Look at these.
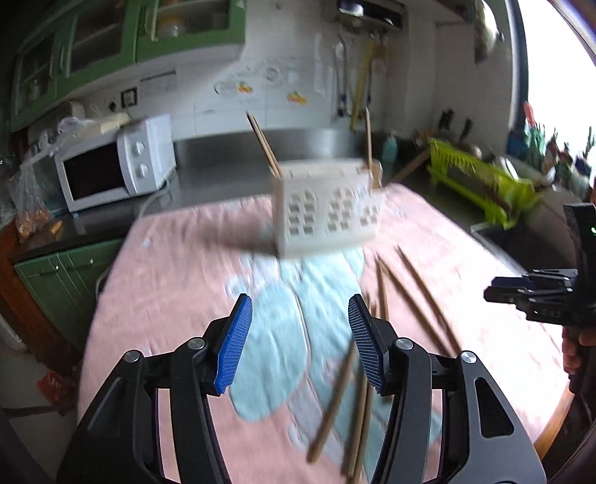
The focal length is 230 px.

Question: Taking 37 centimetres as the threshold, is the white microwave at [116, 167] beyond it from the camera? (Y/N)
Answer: Y.

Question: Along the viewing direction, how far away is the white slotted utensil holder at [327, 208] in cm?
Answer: 33.9 centimetres.

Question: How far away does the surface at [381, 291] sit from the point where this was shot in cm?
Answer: 32.1 centimetres.

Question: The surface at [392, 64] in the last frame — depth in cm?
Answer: 87.2 centimetres.

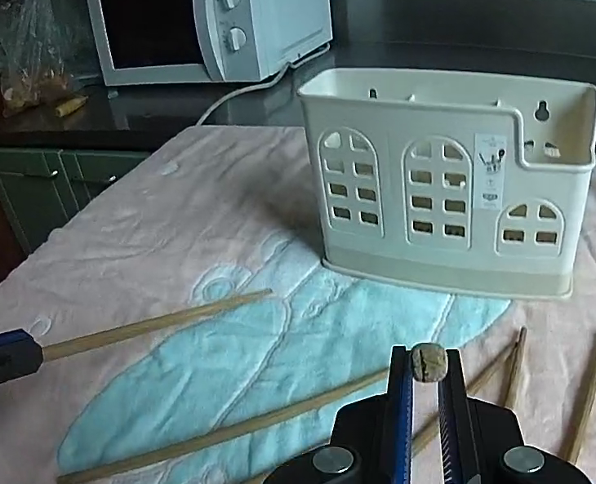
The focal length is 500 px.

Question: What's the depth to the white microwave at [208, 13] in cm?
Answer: 79.4 centimetres.

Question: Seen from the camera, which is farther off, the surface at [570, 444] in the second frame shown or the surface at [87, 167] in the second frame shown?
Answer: The surface at [87, 167] in the second frame shown.

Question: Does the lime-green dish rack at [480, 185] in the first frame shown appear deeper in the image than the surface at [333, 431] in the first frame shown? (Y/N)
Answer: Y.

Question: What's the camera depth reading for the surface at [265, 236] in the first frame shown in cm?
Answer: 43.0 centimetres.

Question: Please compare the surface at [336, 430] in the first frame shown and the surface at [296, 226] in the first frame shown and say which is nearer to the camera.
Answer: The surface at [336, 430] in the first frame shown.

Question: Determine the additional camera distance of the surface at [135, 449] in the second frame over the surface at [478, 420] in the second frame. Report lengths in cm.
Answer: 20.5 centimetres.

